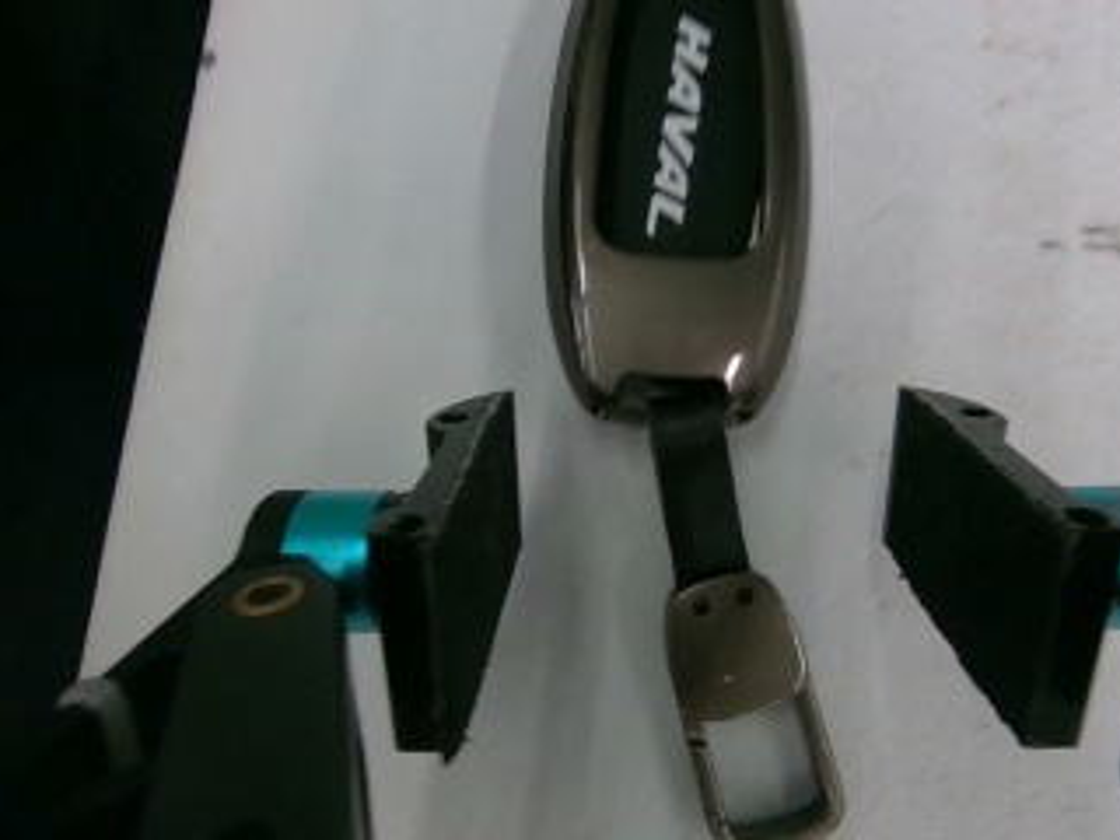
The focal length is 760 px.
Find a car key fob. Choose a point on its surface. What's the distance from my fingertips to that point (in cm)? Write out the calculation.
Where the fingertips would meet: at (686, 463), depth ≈ 11.2 cm
Car key fob: at (673, 190), depth ≈ 11.8 cm
Ahead = object depth − fingertip depth = 11.8 − 11.2 = 0.6 cm
Right of the fingertips ≈ -0.1 cm
Down from the fingertips ≈ -4.2 cm
Total distance = √(ahead² + right² + down²) = √(0.6² + (-0.1)² + (-4.2)²) = 4.2 cm
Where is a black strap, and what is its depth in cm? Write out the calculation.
Pixel: (684, 404)
Opposite edges: (682, 383), (710, 576)
Size in the image = √((710 − 682)² + (576 − 383)²) = 195 px
True size ≈ 3.0 cm
Distance = focal length × true size / size in the image = 760 × 3.0 / 195 = 11.7 cm
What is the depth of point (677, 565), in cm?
11.7
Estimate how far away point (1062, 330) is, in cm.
13.1
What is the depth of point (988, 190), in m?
0.134
